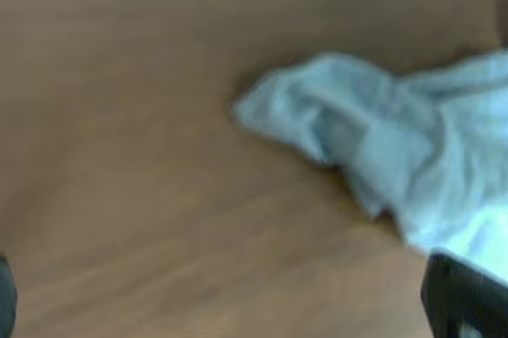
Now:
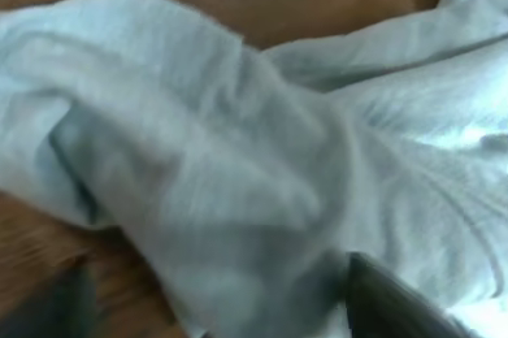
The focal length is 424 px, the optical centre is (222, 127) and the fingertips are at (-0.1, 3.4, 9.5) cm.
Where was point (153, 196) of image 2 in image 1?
[357, 143]
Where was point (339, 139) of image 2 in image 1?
[441, 123]
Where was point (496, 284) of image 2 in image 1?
out of view
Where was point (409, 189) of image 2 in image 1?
[484, 145]
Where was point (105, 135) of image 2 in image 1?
[334, 120]
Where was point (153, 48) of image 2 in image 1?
[351, 83]
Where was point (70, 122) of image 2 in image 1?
[316, 118]
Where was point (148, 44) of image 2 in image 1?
[348, 81]
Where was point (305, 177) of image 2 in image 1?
[424, 138]
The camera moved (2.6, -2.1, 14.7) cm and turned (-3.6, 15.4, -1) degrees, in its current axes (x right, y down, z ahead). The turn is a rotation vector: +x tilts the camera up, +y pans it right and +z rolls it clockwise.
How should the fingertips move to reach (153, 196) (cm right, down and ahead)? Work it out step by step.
Match in image 1: (357, 143)
Lens distortion: small
With the camera's turn undone = (357, 143) rotated by (3.6, -15.4, 1) degrees = (239, 117)
Parallax in x = 239 - 153 = 86 px
Pixels from centre = 239 - 222 = 17 px
Depth = (focal length * move right - pixels from centre * move ahead) / parallax = (424 * 2.6 - 17 * 14.7) / 86 = (1102.4 - 249.9) / 86 = 852.5 / 86 = 9.9 cm
Right of the camera = (x - centre x) * depth / focal length = (153 - 222) * 9.9 / 424 = -1.6 cm
Down from the camera = (y - centre y) * depth / focal length = (196 - 127) * 9.9 / 424 = 1.6 cm
Offset = (right, down, depth) - fingertips = (-1.6, 1.6, 9.9) - (-0.1, 3.4, 9.5) = (-1.5, -1.8, 0.4) cm
If I closed now, would that point be between the fingertips? maybe
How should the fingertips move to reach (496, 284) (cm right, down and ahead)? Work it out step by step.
Match in image 1: out of view, so can't triangulate
Depth ~ 10.7 cm
Right of the camera = (x - centre x) * depth / focal length = (496 - 222) * 10.7 / 424 = 6.9 cm
Down from the camera = (y - centre y) * depth / focal length = (284 - 127) * 10.7 / 424 = 4.0 cm
Offset = (right, down, depth) - fingertips = (6.9, 4.0, 10.7) - (-0.1, 3.4, 9.5) = (7.0, 0.6, 1.2) cm
If I closed now, would that point be between the fingertips? no
